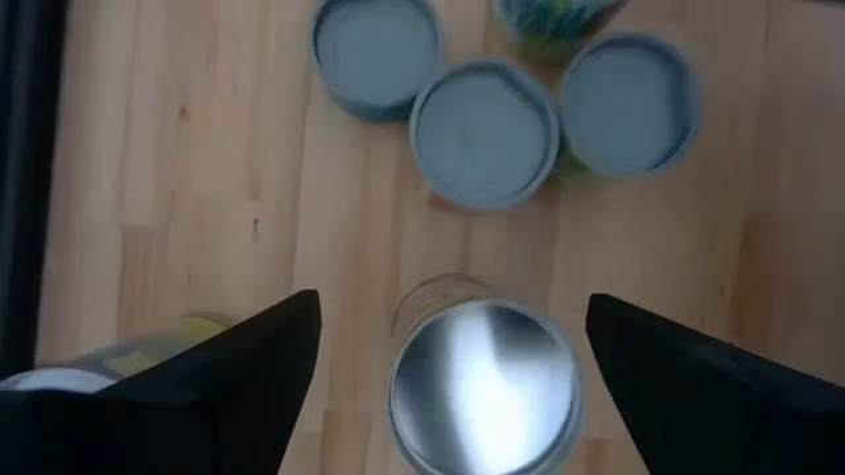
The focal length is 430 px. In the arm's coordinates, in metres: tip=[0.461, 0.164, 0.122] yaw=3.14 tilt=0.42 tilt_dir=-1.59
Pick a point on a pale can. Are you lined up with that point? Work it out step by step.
Pale can: at (485, 384)
Going straight down, the gripper lands at: (457, 307)
Error right in the image: about 0.009 m
Error up in the image: about -0.025 m
Image right, in the arm's axes = (cos(yaw), sin(yaw)) = (cos(3.14), sin(3.14)) = (-1.000, 0.002)
Image up, in the arm's axes = (-sin(yaw), cos(yaw)) = (-0.002, -1.000)
Move = error right * image right + error up * image up = 0.009 * (-1.000, 0.002) + (-0.025) * (-0.002, -1.000) = (-0.009, 0.025) m
Goal = tip + move = (0.461, 0.164) + (-0.009, 0.025) = (0.452, 0.189) m
Length of the move = sqrt((-0.009)^2 + 0.025^2) = 0.027 m
Lined up (within 0.02 m)? 0.027 >= 0.02, so no
